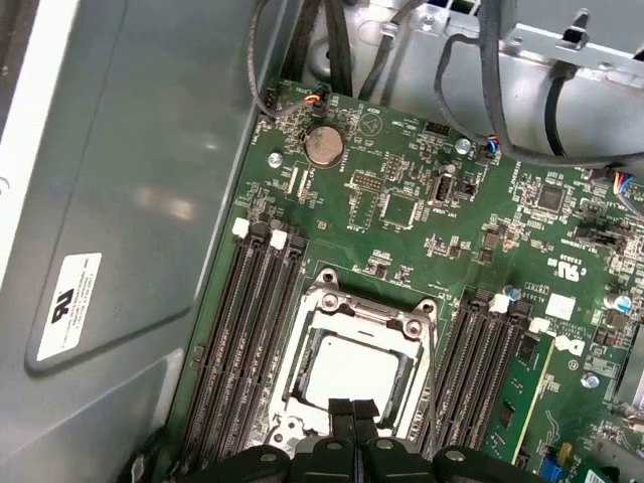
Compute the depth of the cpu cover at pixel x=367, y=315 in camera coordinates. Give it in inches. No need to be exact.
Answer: About 8 inches.
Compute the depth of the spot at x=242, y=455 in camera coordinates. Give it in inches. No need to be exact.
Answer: About 4 inches.
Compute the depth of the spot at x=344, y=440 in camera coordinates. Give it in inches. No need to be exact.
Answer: About 4 inches.
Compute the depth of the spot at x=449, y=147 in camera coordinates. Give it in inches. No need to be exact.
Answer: About 8 inches.
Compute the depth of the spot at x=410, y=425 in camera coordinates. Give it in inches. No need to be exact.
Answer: About 8 inches.
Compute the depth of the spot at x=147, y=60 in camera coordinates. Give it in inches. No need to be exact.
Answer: About 4 inches.
